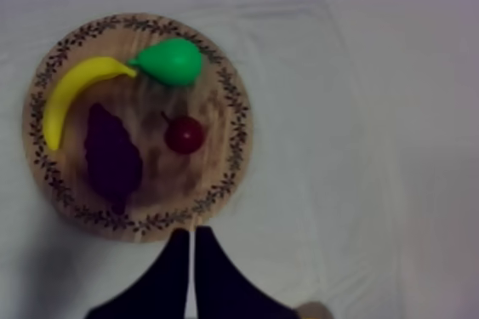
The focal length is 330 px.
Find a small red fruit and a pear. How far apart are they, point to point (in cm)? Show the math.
Small red fruit: at (185, 134), depth ≈ 39.4 cm
Pear: at (168, 62), depth ≈ 38.3 cm
Gap in the image plane ≈ 8.9 cm
Depth gap = 39.4 - 38.3 = 1.1 cm
Total distance = √(gap in the image plane² + depth gap²) = √(8.9² + 1.1²) = 9.0 cm
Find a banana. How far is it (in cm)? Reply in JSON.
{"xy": [76, 88], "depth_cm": 37.3}
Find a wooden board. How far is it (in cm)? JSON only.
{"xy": [231, 102], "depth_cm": 45.0}
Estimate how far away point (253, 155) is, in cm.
45.3
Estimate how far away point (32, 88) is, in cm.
37.6
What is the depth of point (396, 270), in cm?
52.4
